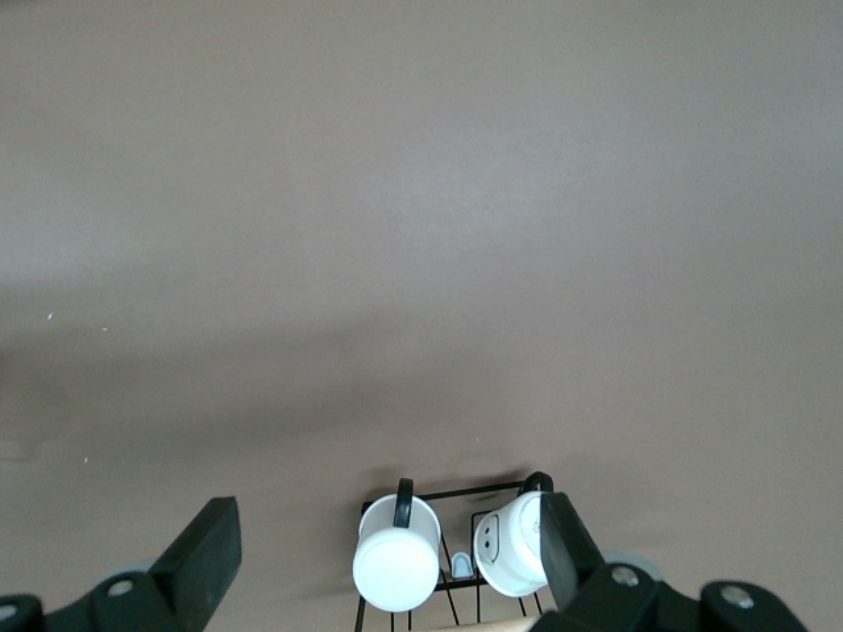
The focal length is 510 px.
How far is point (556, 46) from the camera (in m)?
0.577
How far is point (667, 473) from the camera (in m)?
0.655
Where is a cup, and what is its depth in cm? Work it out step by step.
Pixel: (397, 558)
Edges: (359, 543), (438, 546)
Span in the image = √((438 − 359)² + (546 − 543)²) = 79 px
Real span ≈ 8.1 cm
Depth = focal length × real span / span in the image = 510 × 8.1 / 79 = 52.3 cm
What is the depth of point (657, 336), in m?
0.628
